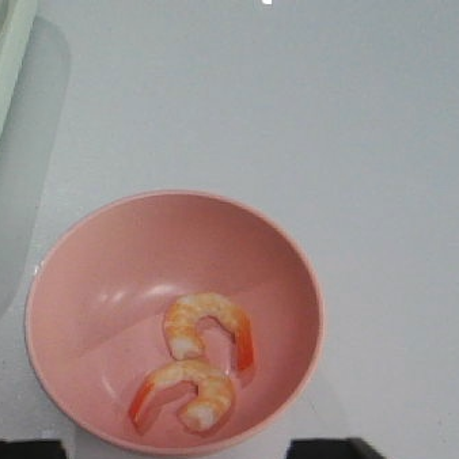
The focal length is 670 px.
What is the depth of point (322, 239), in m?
0.389
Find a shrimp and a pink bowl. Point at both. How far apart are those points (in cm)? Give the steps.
Shrimp: pixel (203, 413), depth ≈ 32.2 cm
Pink bowl: pixel (152, 247), depth ≈ 34.8 cm
Difference across the image ≈ 8.6 cm
Depth difference = 34.8 - 32.2 = 2.6 cm
Straight-line distance = sqrt(difference across the image^2 + depth difference^2) = sqrt(8.6^2 + 2.6^2) = 9.0 cm
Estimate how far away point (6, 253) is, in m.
0.391
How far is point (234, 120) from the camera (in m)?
0.438
